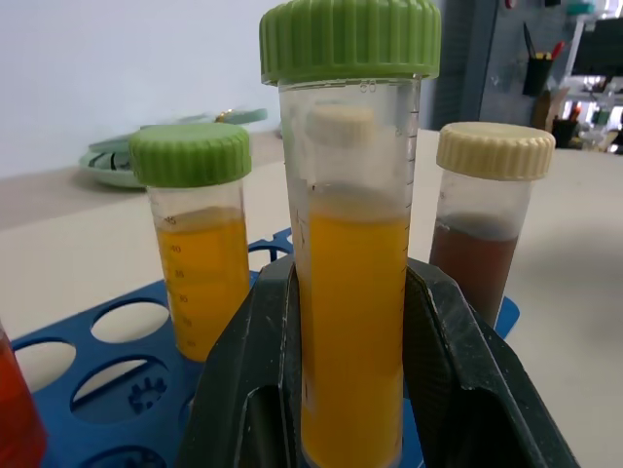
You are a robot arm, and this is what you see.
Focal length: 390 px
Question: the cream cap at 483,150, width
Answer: 3.2 cm

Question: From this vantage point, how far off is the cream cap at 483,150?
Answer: 11.2 cm

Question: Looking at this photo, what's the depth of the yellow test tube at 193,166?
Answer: 10.2 cm

